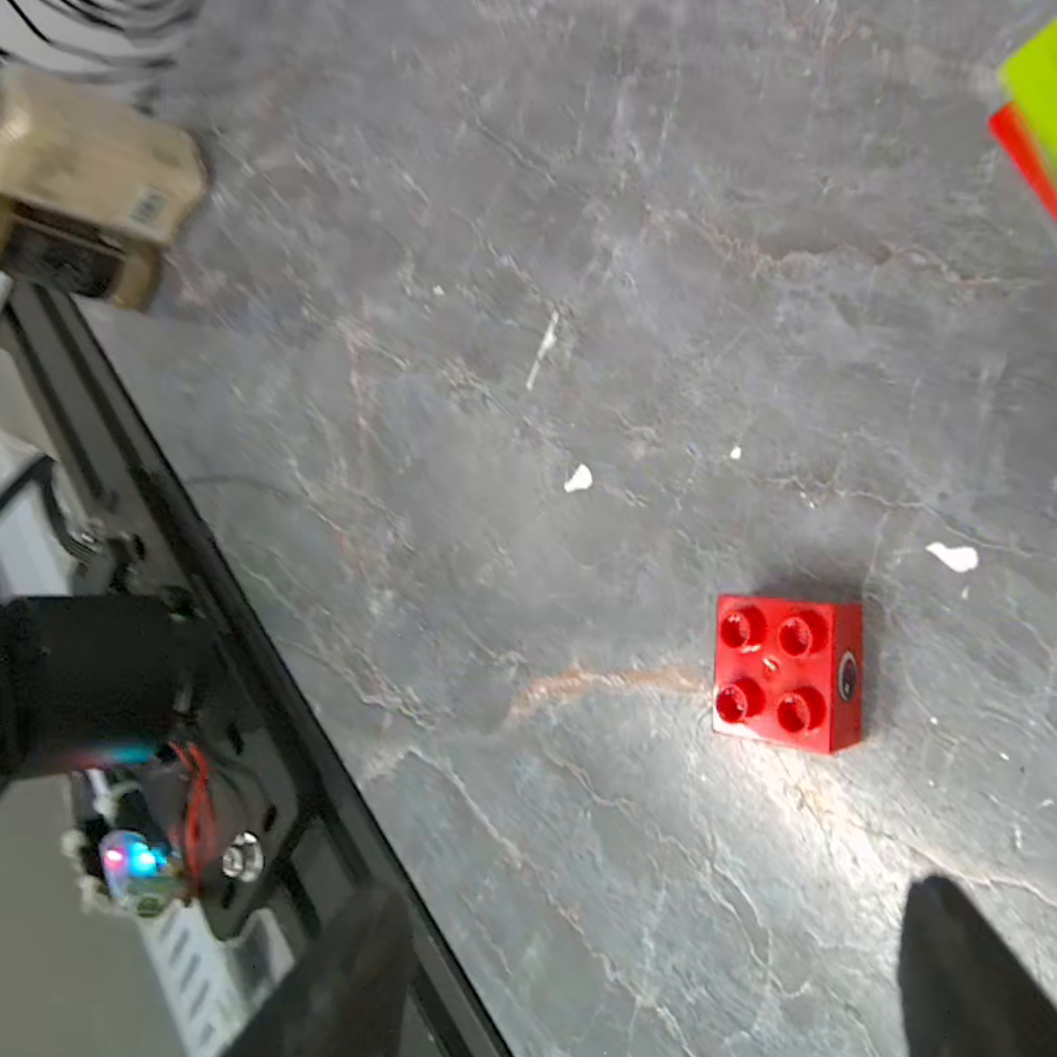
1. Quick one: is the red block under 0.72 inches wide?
no
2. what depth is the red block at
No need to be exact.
Its depth is about 8 inches.
